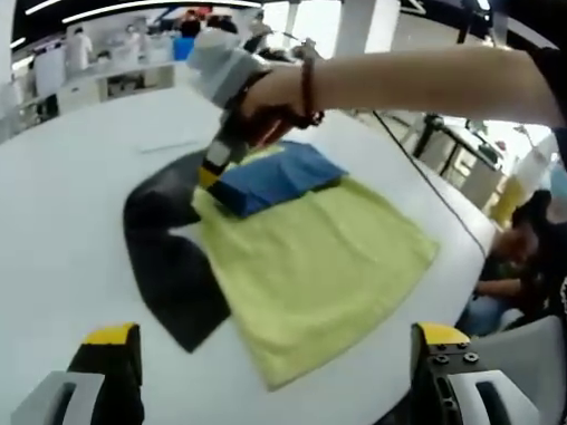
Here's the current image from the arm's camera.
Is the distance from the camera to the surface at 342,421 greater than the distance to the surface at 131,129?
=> No
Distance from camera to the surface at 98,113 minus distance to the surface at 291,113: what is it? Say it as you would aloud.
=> Thirty-five centimetres
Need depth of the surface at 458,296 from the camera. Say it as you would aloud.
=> Twenty-eight centimetres
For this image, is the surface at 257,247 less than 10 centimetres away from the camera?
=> No
